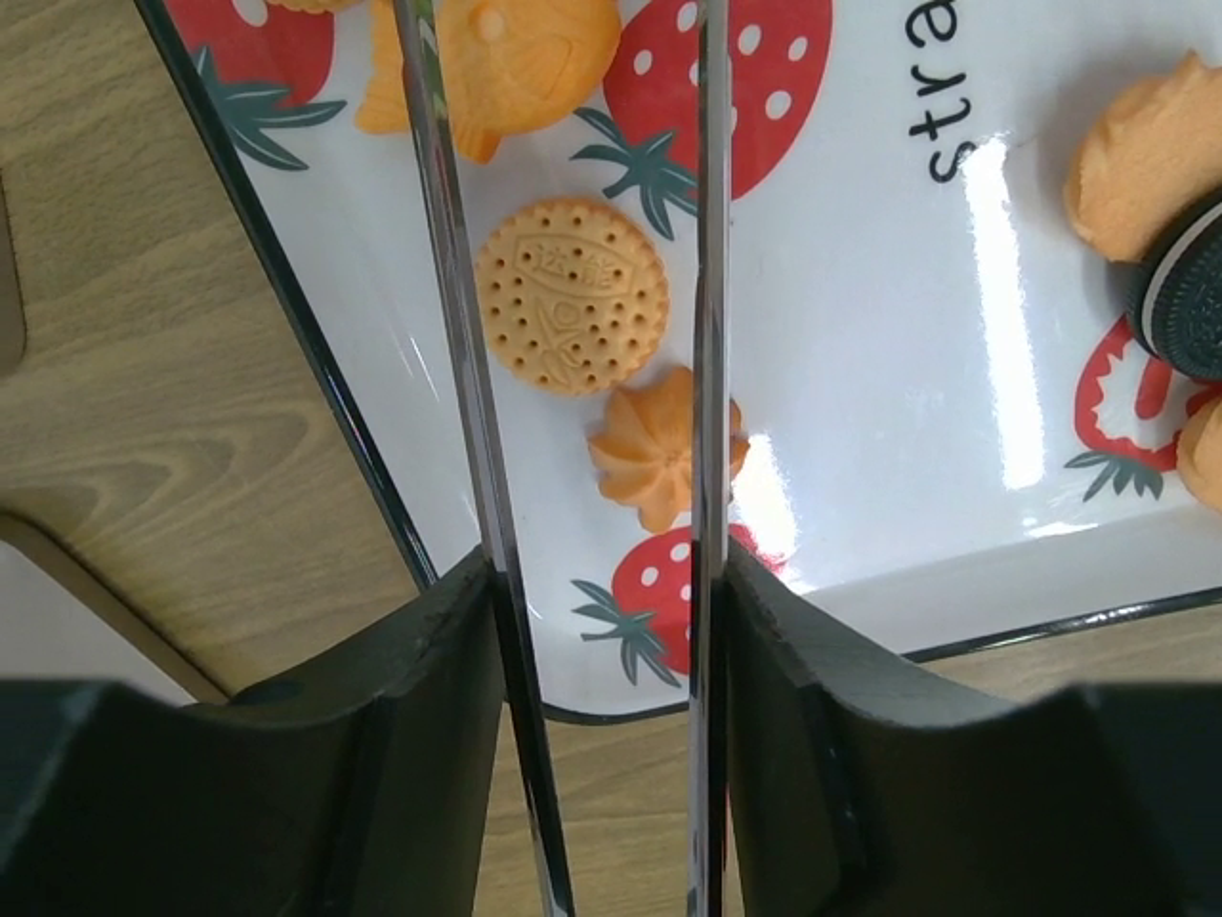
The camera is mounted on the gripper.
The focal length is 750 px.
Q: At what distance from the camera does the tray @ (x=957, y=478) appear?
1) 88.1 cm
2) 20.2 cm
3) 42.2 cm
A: 2
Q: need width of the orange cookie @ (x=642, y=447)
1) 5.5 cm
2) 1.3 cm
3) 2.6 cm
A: 3
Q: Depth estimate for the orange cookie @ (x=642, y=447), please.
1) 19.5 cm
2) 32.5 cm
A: 1
